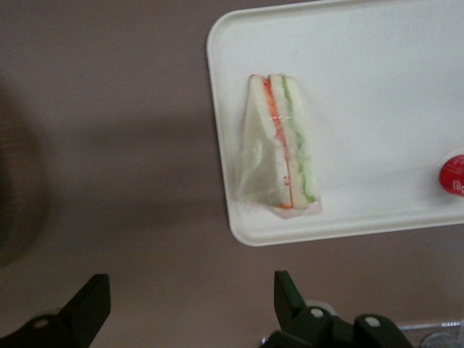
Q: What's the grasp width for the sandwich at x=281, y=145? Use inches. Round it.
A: That'd be about 3 in.
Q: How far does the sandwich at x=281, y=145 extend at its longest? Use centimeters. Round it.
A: It's about 17 cm long.
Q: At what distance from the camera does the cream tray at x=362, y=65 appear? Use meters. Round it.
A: It's roughly 0.30 m from the lens.
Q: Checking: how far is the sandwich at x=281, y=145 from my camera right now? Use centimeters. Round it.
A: Maybe 30 cm.
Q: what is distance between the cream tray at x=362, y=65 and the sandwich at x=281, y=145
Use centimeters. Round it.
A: Just about 12 cm.
